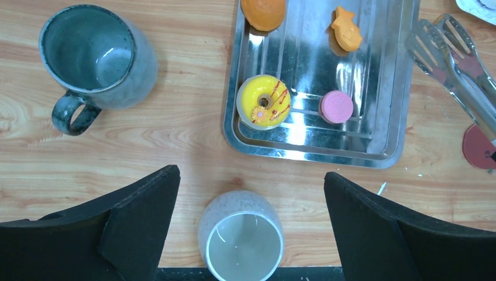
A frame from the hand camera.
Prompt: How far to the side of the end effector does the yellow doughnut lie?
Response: 0.012 metres right.

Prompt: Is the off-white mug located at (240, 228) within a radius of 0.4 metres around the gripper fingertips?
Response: yes

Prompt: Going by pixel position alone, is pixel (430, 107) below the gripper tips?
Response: No.

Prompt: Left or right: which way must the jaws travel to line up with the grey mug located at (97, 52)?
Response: For the grey mug located at (97, 52), it's left.

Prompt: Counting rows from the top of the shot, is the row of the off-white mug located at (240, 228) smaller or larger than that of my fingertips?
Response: The row number is larger for the off-white mug located at (240, 228).

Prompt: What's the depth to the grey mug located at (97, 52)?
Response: It's roughly 0.293 metres from the lens.

